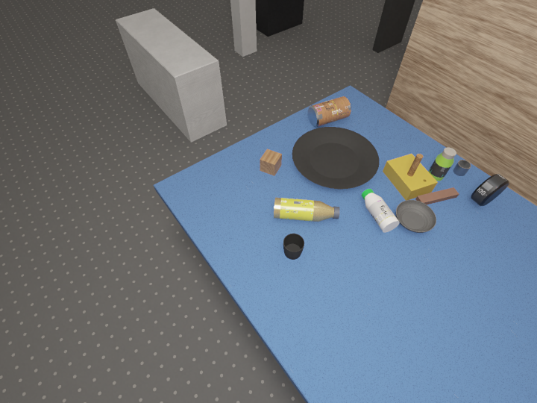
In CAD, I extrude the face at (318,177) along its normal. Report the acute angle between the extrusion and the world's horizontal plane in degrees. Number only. 70
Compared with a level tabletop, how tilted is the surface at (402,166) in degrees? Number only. 0
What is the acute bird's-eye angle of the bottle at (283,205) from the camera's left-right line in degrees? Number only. 6
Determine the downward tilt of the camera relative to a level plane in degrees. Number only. 53
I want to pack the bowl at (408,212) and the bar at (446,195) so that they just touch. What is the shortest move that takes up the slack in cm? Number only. 1
